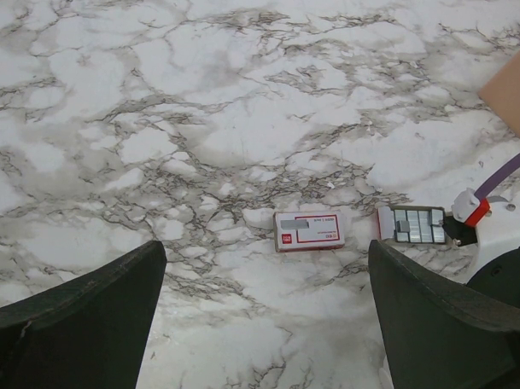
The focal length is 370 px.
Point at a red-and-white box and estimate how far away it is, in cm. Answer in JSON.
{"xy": [308, 231], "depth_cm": 36.7}
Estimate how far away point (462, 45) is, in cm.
48.6
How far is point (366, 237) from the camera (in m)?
0.39
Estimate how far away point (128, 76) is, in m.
0.42
